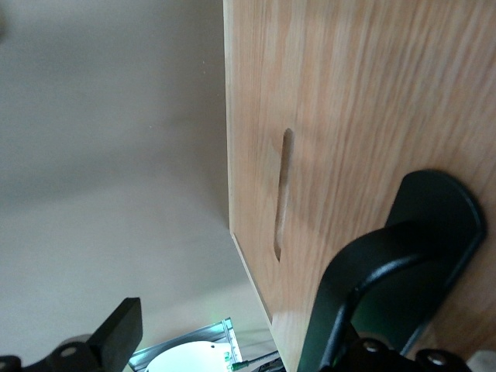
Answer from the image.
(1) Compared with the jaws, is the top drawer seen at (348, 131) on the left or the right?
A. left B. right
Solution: B.
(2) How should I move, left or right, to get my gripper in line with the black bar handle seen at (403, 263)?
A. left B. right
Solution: B.
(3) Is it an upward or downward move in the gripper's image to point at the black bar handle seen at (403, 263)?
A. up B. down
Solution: A.
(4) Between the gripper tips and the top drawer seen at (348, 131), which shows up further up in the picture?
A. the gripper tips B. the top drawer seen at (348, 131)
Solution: B.
